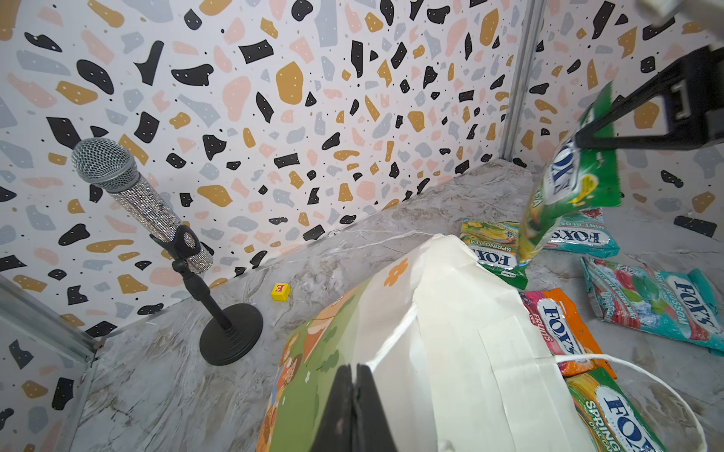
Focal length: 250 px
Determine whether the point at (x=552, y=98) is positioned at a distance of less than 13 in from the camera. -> No.
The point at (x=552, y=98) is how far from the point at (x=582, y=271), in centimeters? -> 47 cm or so.
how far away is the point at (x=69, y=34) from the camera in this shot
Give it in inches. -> About 13 in from the camera.
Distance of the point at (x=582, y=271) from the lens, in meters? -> Around 0.44 m.
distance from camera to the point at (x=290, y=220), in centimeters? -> I'd say 62 cm.
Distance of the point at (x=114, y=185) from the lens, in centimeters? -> 28 cm from the camera.
